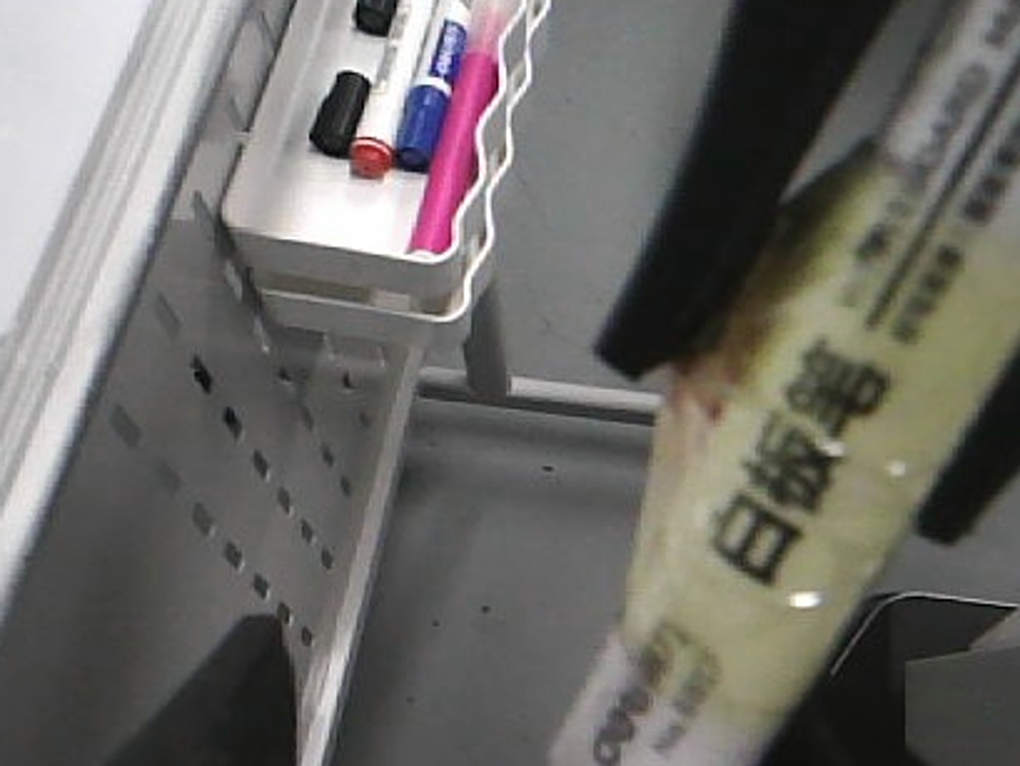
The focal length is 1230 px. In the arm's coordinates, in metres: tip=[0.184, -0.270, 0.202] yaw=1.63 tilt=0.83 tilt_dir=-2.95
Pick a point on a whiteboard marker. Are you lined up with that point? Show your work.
Whiteboard marker: pixel (707, 707)
Where the gripper would land if lowered vertically: (519, 739)
Gap right in the image ~ 0.019 m
Gap up in the image ~ 0.000 m
Image right, in the arm's axes = (cos(yaw), sin(yaw)) = (cos(1.63), sin(1.63)) = (-0.059, 0.998)
Image up, in the arm's axes = (-sin(yaw), cos(yaw)) = (-0.998, -0.059)
Move = gap right * image right + gap up * image up = 0.019 * (-0.059, 0.998) + 0.000 * (-0.998, -0.059) = (-0.001, 0.019) m
New position = tip + move = (0.184, -0.270) + (-0.001, 0.019) = (0.183, -0.251) m
Distance to move = sqrt((-0.001)**2 + 0.019**2) = 0.019 m
Lined up (within 0.02 m)? 0.019 < 0.02, so yes
